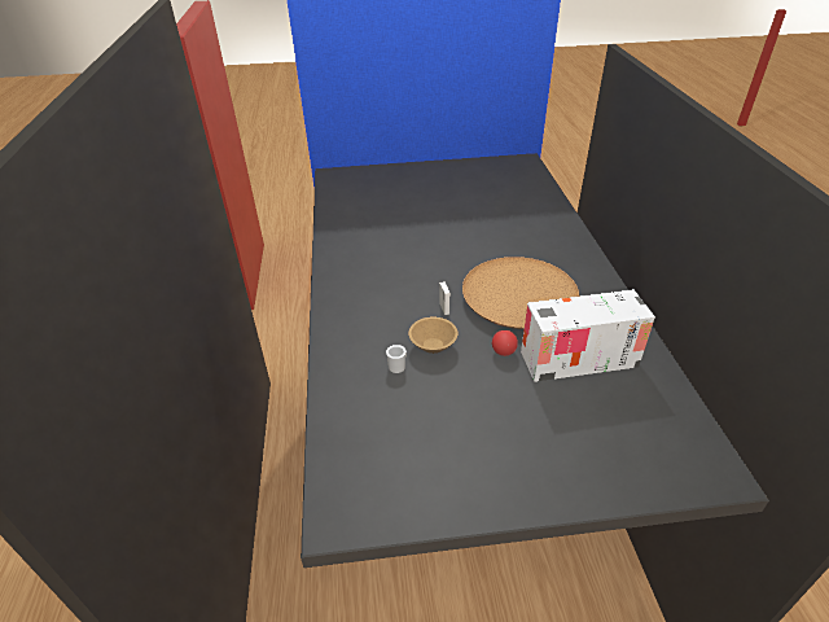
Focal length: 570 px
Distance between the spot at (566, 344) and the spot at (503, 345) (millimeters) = 107
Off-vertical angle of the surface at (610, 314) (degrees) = 90
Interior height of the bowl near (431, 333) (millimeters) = 27
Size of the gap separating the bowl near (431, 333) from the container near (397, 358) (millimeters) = 22
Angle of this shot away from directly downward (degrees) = 50
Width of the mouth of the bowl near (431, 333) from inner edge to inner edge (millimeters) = 73
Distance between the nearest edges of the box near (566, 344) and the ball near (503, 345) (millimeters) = 7
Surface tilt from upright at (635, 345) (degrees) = 0
